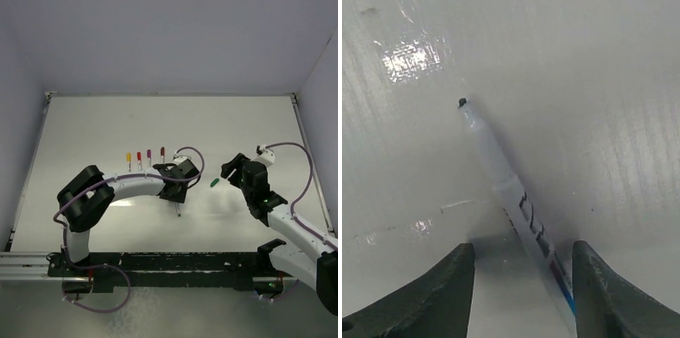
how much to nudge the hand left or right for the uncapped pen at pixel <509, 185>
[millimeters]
4 mm to the left
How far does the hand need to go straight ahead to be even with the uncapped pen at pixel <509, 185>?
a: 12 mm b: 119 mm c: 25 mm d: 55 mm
a: 12 mm
